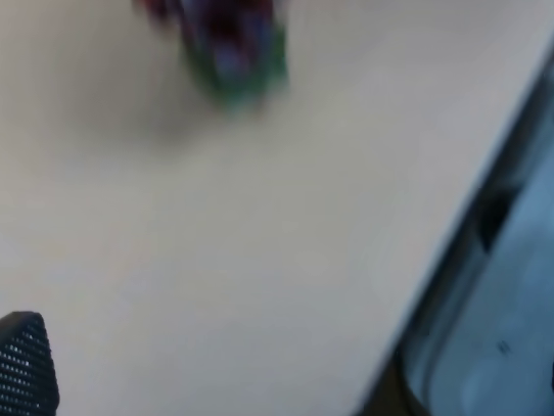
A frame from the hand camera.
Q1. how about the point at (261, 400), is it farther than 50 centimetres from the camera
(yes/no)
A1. No.

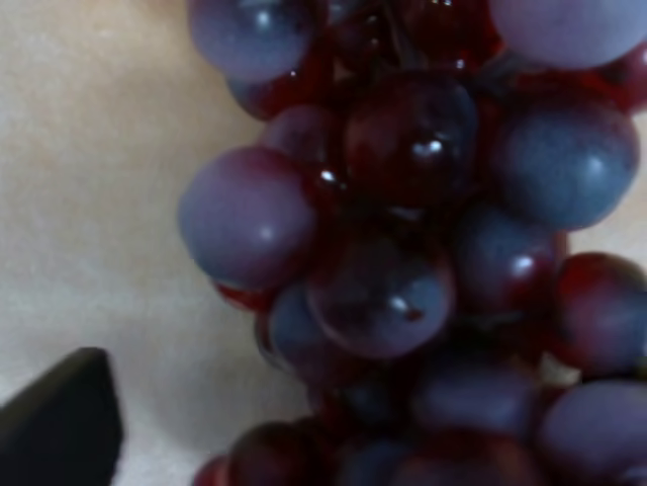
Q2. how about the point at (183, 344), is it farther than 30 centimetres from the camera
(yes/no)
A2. No.

